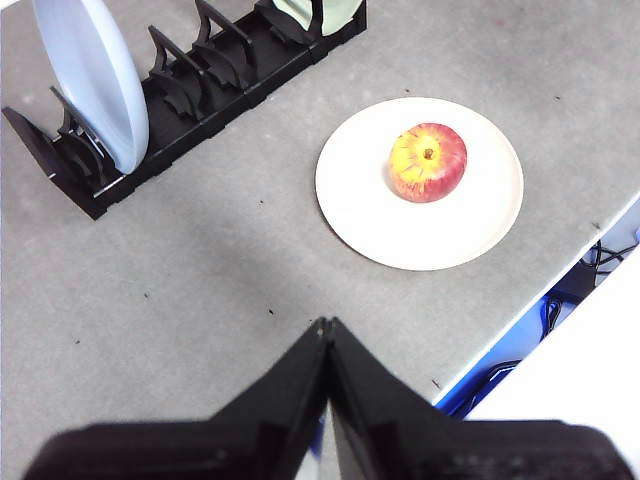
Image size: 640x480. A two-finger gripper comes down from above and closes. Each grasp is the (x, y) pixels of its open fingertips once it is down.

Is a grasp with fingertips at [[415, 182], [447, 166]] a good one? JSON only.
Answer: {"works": false, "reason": "too_narrow"}

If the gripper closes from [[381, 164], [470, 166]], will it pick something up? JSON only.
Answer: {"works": true}

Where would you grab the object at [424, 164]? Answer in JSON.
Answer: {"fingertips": [[382, 156], [470, 177]]}

